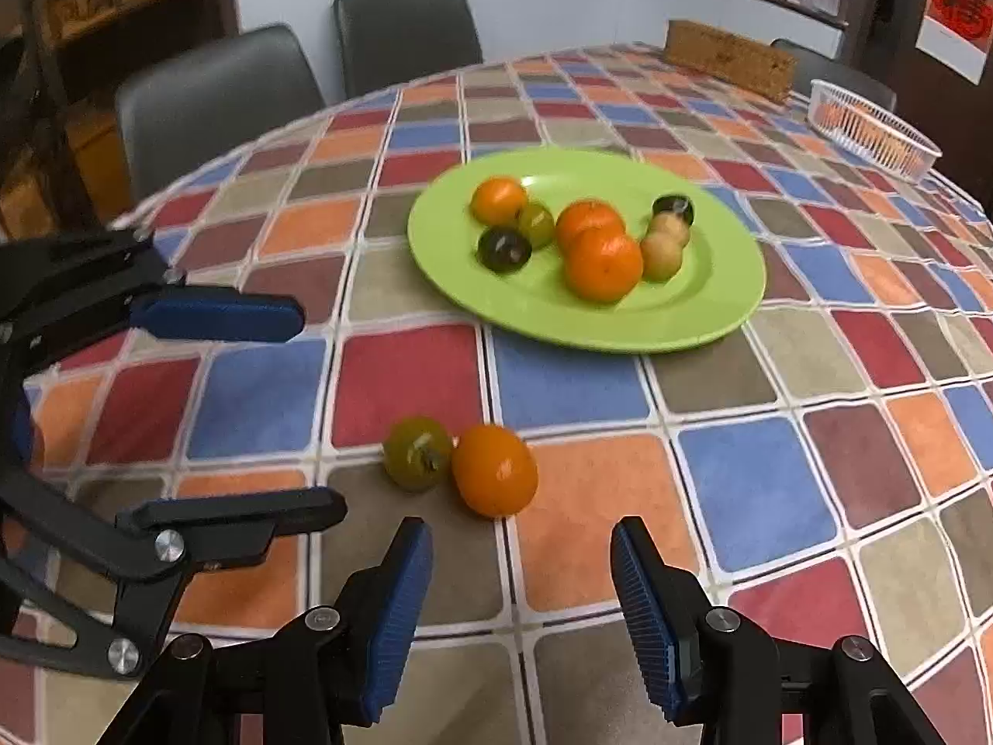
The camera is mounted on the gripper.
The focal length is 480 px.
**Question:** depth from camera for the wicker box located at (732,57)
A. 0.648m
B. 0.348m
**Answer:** A.

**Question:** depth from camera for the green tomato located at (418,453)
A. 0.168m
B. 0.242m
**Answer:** A.

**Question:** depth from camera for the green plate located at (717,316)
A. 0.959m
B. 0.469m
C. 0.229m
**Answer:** C.

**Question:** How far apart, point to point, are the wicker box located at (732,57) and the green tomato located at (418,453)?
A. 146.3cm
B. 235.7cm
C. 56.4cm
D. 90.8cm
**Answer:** D.

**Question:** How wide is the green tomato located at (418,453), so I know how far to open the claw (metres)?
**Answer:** 0.027m

